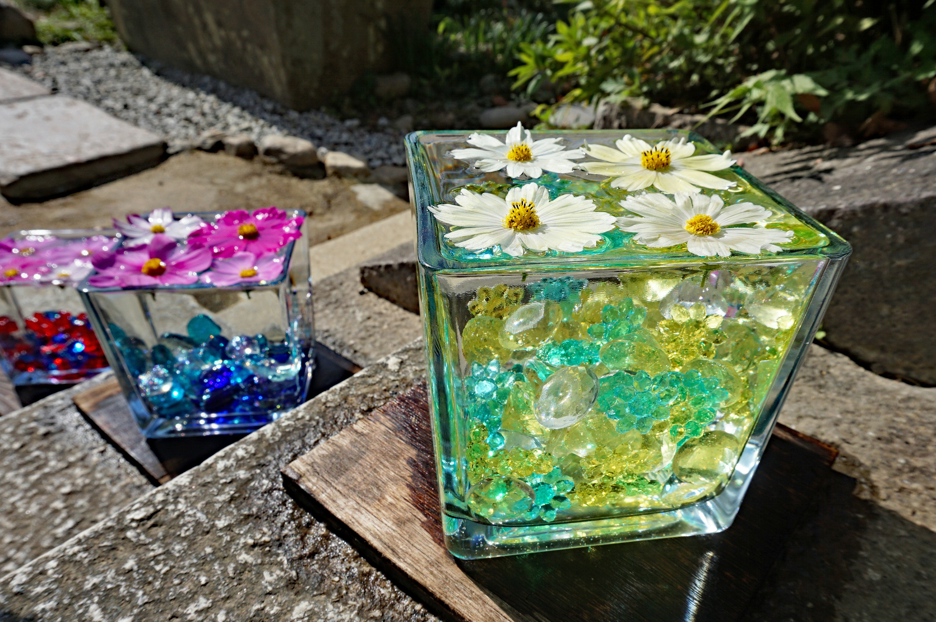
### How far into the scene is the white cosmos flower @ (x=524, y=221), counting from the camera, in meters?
Approximately 0.246 meters

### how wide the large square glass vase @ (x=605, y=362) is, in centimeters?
Approximately 15.2 centimeters

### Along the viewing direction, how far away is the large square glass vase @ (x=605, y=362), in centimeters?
Approximately 25.5 centimeters

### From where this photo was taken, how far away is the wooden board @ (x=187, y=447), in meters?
Approximately 0.414 meters

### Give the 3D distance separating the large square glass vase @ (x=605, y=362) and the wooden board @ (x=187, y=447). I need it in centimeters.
Approximately 26.9 centimeters

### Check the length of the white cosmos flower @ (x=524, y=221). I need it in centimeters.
Approximately 6.2 centimeters

